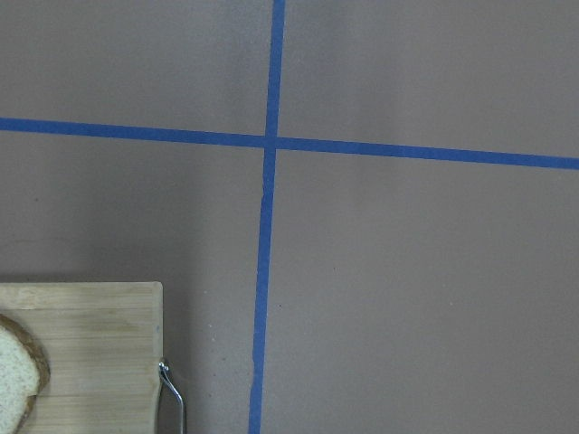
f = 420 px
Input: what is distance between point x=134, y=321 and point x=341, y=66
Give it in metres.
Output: 0.270 m
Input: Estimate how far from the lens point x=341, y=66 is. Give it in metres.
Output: 0.356 m
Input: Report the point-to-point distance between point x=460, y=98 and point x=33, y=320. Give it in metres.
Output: 0.395 m
